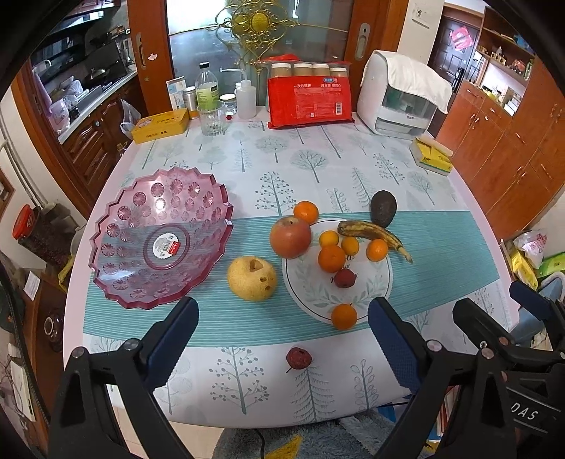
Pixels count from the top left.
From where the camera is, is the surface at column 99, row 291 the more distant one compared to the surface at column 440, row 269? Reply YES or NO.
NO.

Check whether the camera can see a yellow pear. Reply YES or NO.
YES.

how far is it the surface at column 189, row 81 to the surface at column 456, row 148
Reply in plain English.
Estimated: 233.3 centimeters.

